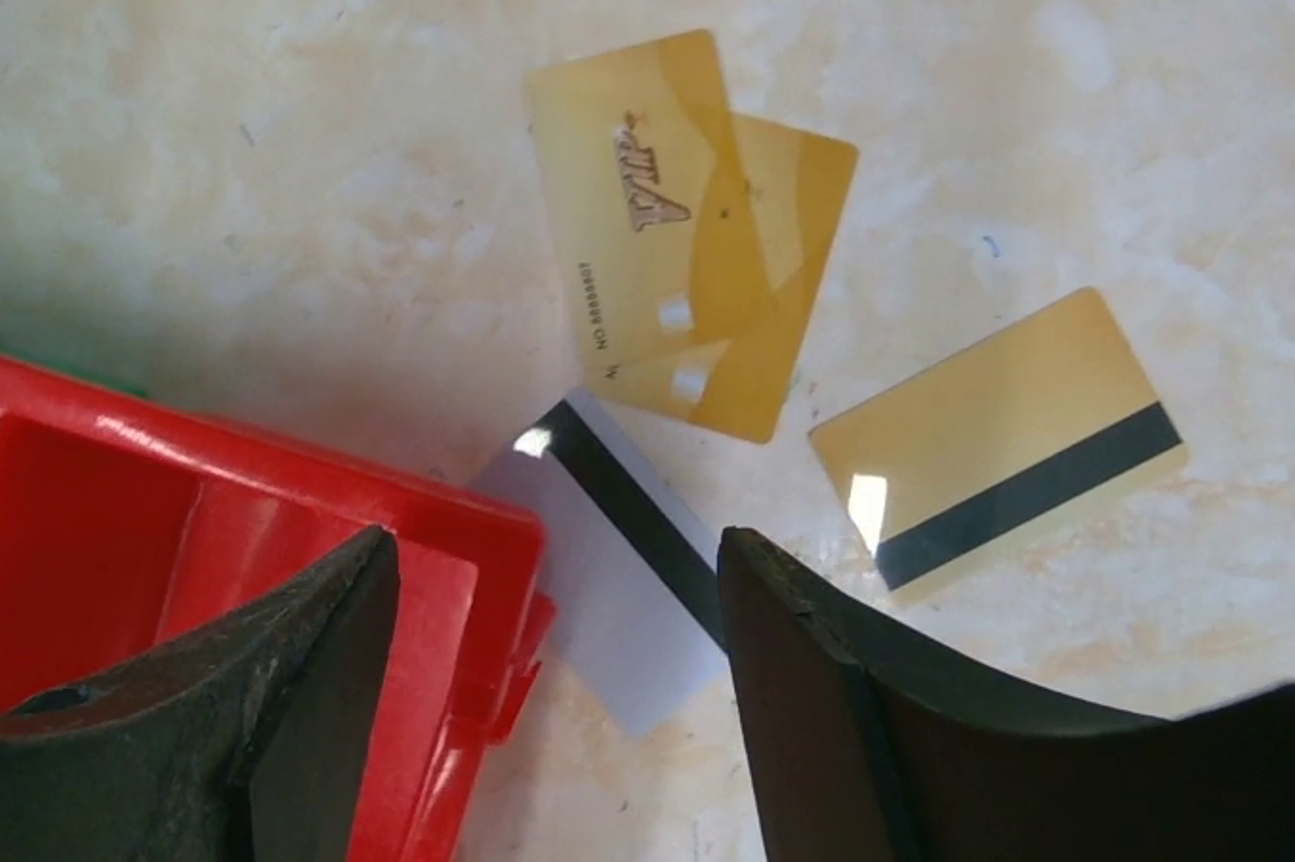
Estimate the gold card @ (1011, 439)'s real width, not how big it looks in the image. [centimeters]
approximately 5.3 cm
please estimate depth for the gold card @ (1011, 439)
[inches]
approximately 8.7 in
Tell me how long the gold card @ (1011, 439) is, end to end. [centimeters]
approximately 8.6 cm
